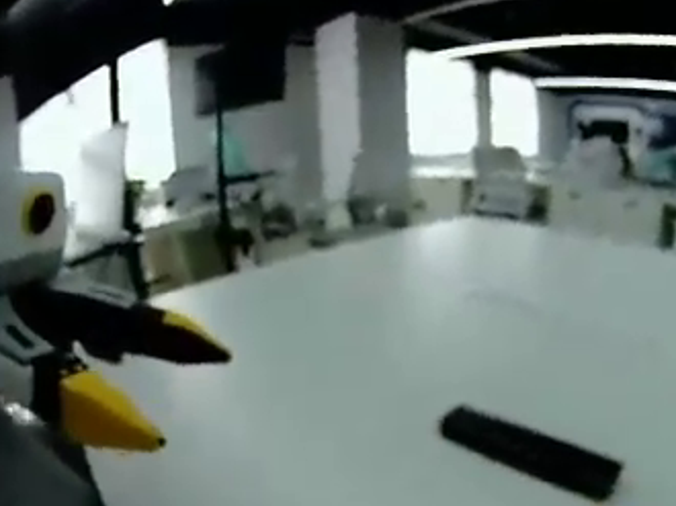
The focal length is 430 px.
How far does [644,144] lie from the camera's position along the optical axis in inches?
148.33

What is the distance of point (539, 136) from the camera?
493.5cm

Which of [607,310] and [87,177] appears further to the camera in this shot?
[87,177]

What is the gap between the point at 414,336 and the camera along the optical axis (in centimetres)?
51.1

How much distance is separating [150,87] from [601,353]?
157.04 inches

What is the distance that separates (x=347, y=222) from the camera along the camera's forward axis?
2.765 m

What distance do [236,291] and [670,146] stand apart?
4.749 meters

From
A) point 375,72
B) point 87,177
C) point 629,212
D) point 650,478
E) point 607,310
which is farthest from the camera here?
point 375,72

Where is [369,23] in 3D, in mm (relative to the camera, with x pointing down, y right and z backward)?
(-2224, 224, -3761)

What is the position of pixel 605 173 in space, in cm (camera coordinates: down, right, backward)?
(-59.2, 170.7, -242.8)

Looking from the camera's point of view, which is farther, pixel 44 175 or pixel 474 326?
pixel 474 326

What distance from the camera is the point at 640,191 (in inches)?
86.12

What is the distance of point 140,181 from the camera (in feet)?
8.743

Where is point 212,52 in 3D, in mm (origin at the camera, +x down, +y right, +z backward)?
(-996, -636, -1914)

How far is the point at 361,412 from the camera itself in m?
0.367

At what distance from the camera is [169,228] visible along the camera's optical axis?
2.080 m

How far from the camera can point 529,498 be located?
238 millimetres

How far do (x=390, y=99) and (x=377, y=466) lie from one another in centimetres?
410.1

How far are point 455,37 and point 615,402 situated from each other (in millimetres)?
4972

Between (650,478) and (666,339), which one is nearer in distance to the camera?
(650,478)

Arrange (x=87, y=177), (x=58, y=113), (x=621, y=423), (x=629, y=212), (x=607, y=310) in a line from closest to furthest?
1. (x=621, y=423)
2. (x=607, y=310)
3. (x=87, y=177)
4. (x=629, y=212)
5. (x=58, y=113)

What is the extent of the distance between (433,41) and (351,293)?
4657 millimetres

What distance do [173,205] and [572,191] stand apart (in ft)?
8.264
